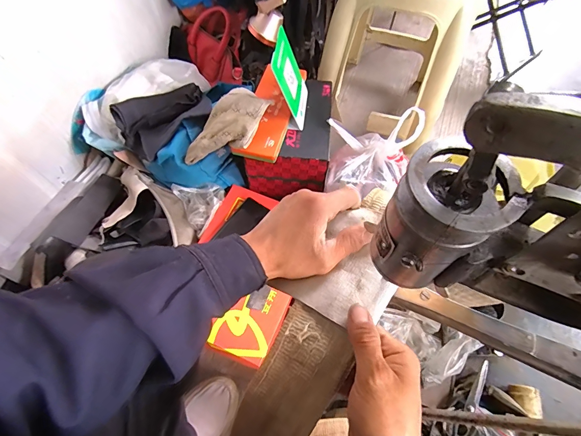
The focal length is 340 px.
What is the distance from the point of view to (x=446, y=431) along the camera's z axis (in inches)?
21.92

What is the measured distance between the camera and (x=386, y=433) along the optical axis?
234 mm

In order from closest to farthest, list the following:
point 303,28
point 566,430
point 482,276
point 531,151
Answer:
point 531,151
point 482,276
point 566,430
point 303,28

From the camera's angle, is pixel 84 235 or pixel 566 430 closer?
pixel 566 430

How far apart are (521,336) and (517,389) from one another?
43.1cm

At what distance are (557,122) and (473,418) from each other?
472 mm

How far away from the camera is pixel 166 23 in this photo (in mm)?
785

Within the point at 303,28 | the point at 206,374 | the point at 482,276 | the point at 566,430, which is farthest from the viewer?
the point at 303,28

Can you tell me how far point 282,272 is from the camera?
329mm

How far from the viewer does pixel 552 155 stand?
11.7cm

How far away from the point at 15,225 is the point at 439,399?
80.8 cm

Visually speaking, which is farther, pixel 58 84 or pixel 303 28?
pixel 303 28

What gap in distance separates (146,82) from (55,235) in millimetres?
336

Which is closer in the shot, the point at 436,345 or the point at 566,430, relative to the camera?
the point at 566,430

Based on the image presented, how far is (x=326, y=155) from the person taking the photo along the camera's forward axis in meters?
0.623

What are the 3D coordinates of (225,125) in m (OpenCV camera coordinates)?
(-0.114, -0.162, 0.589)

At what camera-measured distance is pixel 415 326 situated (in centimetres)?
60.0

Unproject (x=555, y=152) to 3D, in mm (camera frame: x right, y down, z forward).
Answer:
(90, -22, 115)

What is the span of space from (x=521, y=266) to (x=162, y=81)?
70.8 centimetres

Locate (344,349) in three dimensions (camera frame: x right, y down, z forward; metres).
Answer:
(0.048, 0.116, 0.297)

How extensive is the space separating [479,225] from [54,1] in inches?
27.36

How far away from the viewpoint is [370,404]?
0.243m

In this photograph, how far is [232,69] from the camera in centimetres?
79.7
